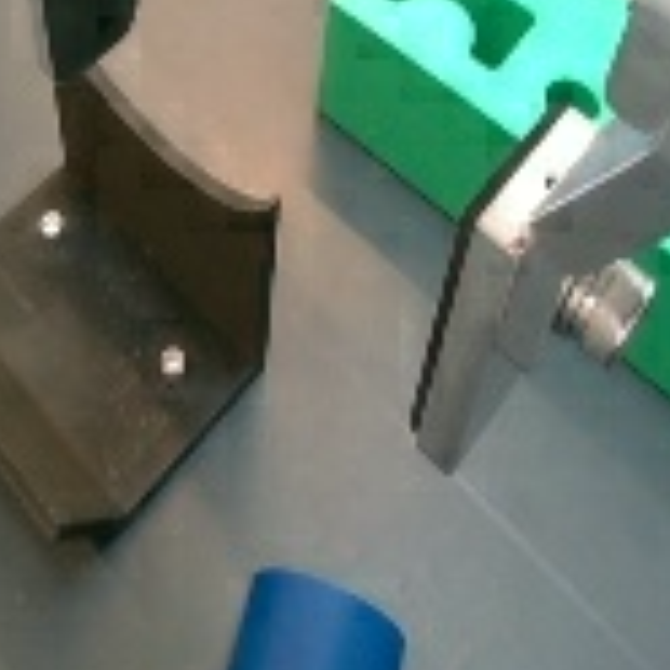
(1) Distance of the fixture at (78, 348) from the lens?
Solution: About 328 millimeters
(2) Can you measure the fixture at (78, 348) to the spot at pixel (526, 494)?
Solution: About 180 millimeters
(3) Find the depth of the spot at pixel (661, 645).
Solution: About 314 millimeters
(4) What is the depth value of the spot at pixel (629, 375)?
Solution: About 366 millimeters
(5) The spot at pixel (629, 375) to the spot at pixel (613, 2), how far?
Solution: About 126 millimeters
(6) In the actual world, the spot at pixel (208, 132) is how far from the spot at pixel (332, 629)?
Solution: About 207 millimeters
